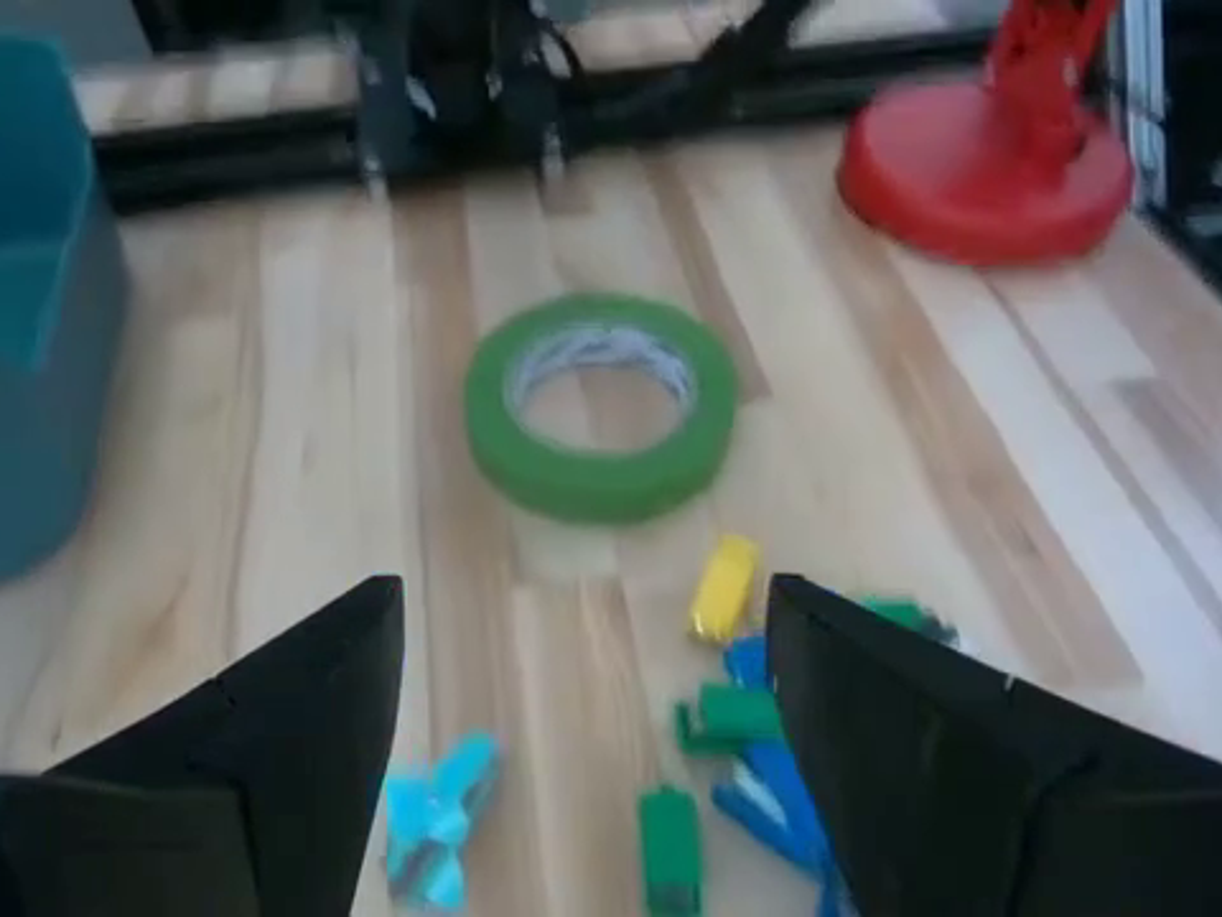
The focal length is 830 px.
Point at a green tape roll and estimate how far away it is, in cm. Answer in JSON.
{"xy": [591, 329], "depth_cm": 38.9}
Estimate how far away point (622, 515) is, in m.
0.340
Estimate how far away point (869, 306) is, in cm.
41.6
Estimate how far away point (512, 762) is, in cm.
29.0
